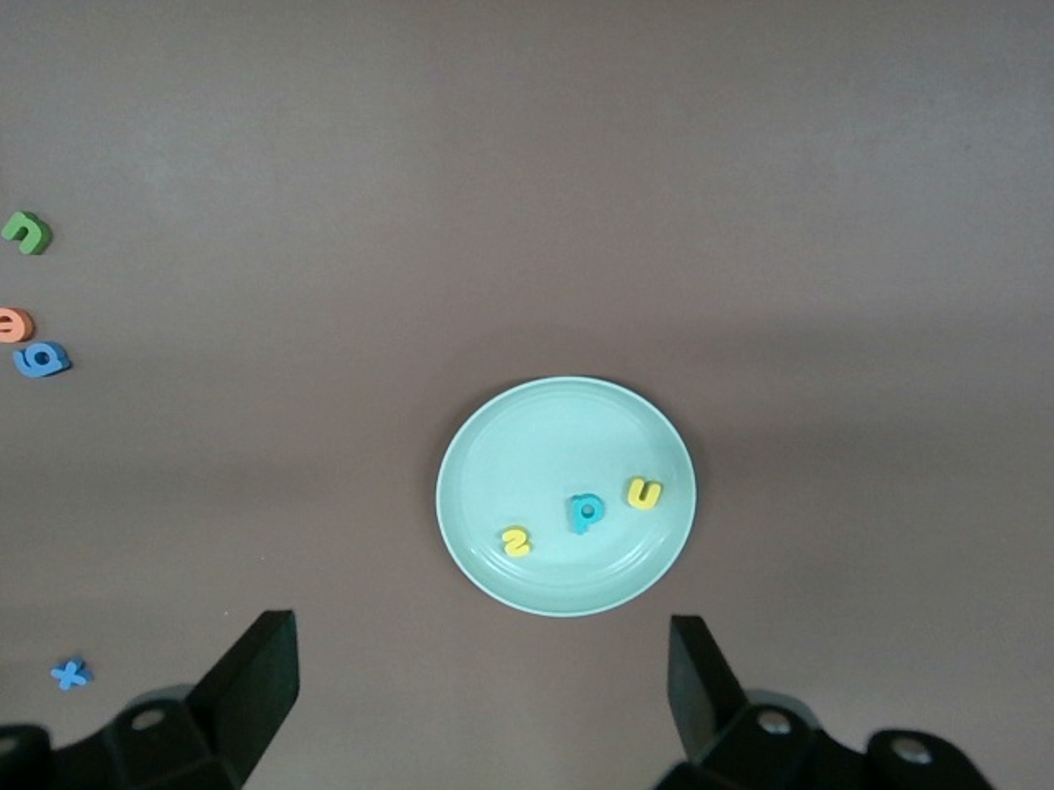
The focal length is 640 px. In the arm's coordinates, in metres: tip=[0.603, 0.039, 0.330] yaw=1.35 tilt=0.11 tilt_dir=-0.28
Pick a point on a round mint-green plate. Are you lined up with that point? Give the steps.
Round mint-green plate: pixel (554, 440)
Going straight down, the gripper lands at: (513, 384)
Error right in the picture ≈ 0.029 m
Error up in the picture ≈ -0.049 m
Picture right, in the arm's axes = (cos(yaw), sin(yaw)) = (cos(1.35), sin(1.35)) = (0.219, 0.976)
Picture up, in the arm's axes = (-sin(yaw), cos(yaw)) = (-0.976, 0.219)
Move = error right × picture right + error up × picture up = 0.029 × (0.219, 0.976) + (-0.049) × (-0.976, 0.219) = (0.054, 0.018) m
Target = tip + move = (0.603, 0.039) + (0.054, 0.018) = (0.657, 0.057) m
Length of the move = √(0.054² + 0.018²) = 0.057 m
Lined up (within 0.02 m)? 0.057 ≥ 0.02, so no
